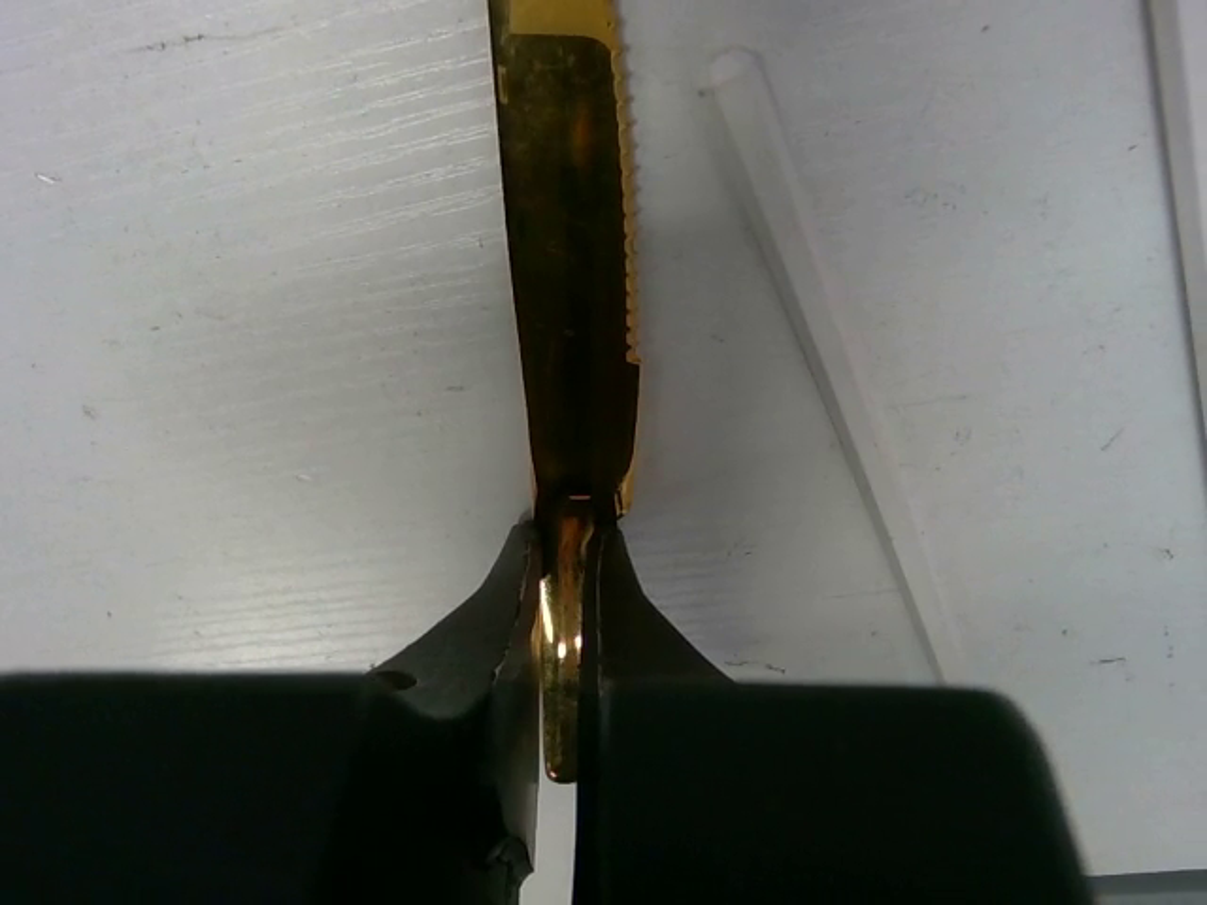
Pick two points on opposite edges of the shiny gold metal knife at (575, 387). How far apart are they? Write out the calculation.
Real size ≈ 1.8 cm
Edges: (525, 391), (638, 383)
Size in the image = √((638 − 525)² + (391 − 383)²) = 113 px
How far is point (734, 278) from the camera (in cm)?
11.3
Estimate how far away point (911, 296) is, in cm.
11.5
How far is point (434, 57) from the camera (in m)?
0.094
